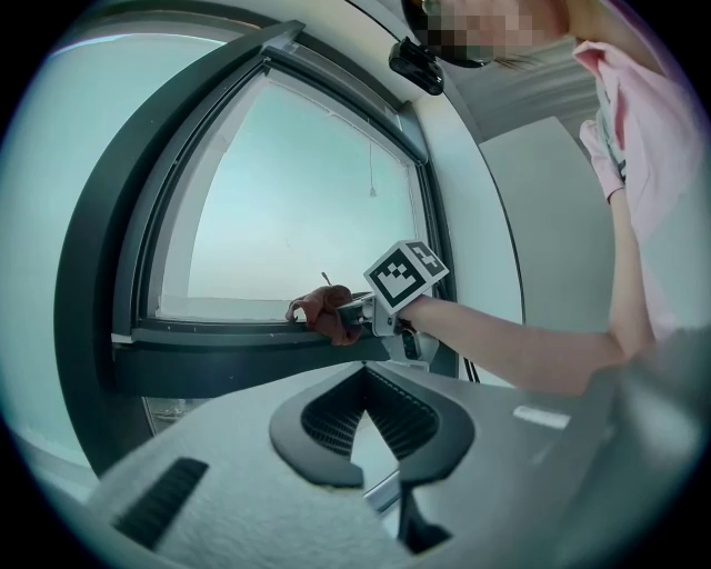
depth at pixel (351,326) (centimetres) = 26.0
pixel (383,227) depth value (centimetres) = 54.8
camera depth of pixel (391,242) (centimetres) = 56.4
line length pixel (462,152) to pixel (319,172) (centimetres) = 81.3
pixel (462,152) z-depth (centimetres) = 67.6
